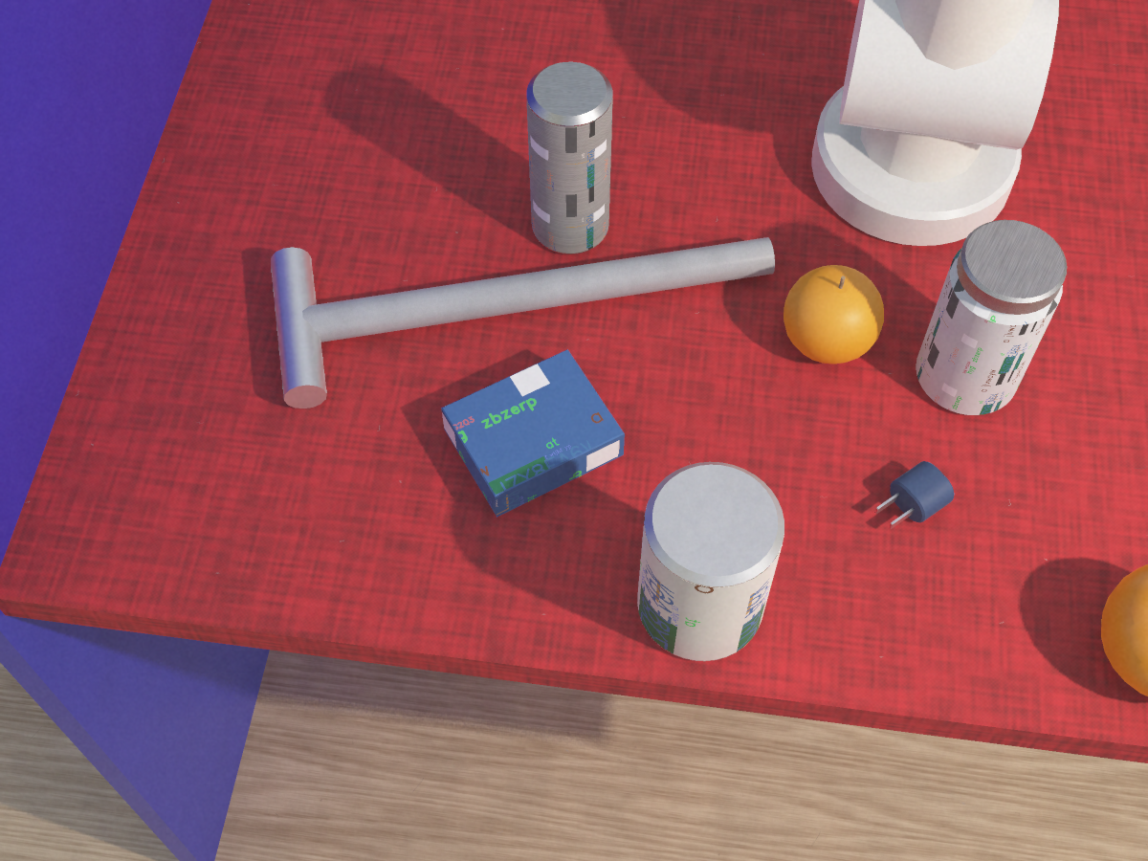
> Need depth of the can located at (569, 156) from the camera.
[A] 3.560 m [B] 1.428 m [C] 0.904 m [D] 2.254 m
[C]
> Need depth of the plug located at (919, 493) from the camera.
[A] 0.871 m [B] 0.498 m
[A]
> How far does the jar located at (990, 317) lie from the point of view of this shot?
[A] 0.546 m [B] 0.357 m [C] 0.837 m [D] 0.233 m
[C]
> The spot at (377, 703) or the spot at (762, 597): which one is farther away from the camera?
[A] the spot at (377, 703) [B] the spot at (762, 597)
[A]
